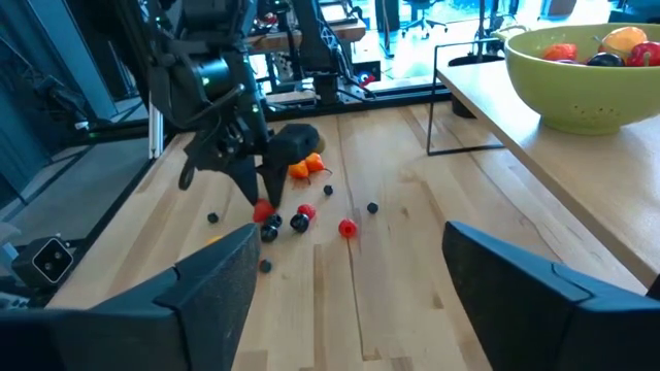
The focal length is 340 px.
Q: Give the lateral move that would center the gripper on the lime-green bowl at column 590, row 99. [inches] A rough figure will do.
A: right 7 inches
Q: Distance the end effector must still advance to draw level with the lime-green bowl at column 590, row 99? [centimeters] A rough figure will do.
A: about 16 centimeters
